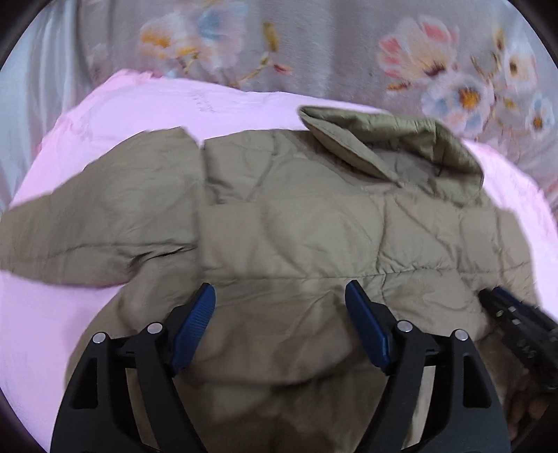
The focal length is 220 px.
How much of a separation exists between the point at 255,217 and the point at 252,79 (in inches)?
15.57

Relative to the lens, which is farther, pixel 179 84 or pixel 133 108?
pixel 179 84

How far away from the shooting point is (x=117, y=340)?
62 millimetres

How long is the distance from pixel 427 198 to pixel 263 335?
0.694 ft

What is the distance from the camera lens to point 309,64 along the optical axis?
34.3 centimetres

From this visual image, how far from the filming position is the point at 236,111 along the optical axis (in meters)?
0.321

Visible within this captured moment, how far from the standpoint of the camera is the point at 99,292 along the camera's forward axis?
0.392 feet

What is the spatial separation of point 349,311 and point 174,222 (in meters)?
0.130

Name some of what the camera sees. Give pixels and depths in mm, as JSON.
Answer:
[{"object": "large khaki quilted jacket", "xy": [314, 223], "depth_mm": 154}, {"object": "pink sheet", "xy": [140, 105], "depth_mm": 268}]

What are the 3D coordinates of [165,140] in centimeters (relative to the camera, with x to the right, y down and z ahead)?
(-12.3, -9.3, 19.7)

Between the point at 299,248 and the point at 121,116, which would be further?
the point at 121,116

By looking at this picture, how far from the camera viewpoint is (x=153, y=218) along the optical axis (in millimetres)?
146

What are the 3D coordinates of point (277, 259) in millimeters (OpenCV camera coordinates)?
(0, 21, 133)

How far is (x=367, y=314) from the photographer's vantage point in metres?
0.083

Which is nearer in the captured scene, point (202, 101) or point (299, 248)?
point (299, 248)

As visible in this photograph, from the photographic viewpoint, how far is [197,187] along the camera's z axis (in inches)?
6.71

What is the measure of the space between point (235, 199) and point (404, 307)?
0.470ft

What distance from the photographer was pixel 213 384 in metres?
0.082
